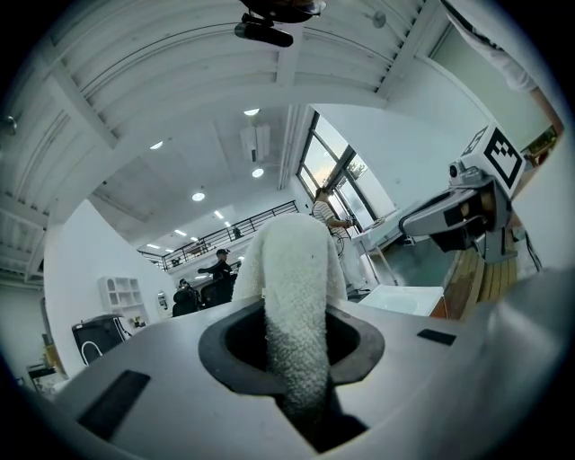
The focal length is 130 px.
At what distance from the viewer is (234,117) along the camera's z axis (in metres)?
3.121

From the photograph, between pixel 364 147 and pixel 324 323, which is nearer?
pixel 324 323

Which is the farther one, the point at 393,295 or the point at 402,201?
the point at 402,201

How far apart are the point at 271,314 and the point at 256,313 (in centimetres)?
1.0

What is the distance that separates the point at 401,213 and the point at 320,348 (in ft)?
7.774

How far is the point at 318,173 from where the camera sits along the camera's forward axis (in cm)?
528.0

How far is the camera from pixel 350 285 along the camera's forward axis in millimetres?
1829

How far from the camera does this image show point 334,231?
75.43 inches

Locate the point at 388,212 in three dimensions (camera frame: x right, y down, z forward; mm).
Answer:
(2636, -435, 3079)

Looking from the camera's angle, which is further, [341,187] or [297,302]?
[341,187]

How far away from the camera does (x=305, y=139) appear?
15.473 feet

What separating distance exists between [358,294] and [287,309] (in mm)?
2120

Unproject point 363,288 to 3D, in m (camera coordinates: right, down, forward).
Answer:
(1.112, 0.885, 1.761)

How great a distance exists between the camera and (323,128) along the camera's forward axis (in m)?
3.845

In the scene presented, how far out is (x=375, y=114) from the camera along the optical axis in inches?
75.97

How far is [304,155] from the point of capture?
551.8cm

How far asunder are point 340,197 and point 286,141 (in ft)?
9.622

